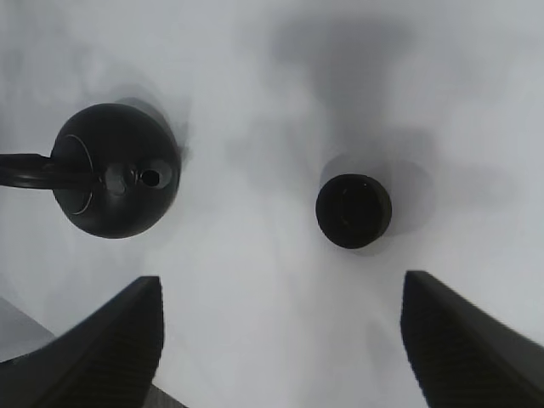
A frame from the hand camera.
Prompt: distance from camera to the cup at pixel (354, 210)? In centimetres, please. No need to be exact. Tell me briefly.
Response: Roughly 29cm.

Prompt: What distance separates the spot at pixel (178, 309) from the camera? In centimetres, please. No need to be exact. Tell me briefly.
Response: 42cm.

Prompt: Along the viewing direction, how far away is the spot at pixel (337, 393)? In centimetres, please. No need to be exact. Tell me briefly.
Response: The spot at pixel (337, 393) sits about 32cm away.

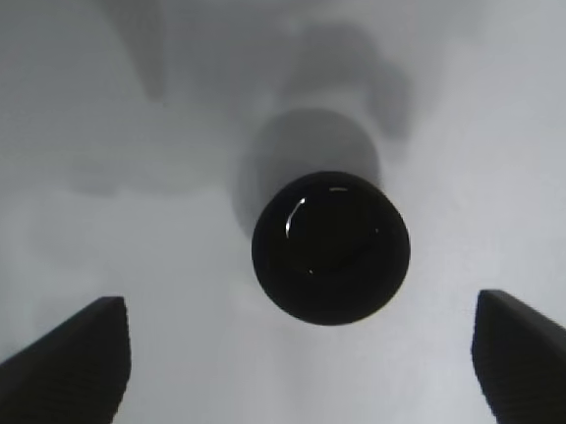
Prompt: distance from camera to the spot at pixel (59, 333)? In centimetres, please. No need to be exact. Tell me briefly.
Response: Roughly 10cm.

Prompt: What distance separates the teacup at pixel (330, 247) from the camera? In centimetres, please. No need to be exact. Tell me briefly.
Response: 17cm.

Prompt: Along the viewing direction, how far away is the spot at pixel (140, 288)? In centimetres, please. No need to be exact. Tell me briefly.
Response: The spot at pixel (140, 288) sits about 19cm away.

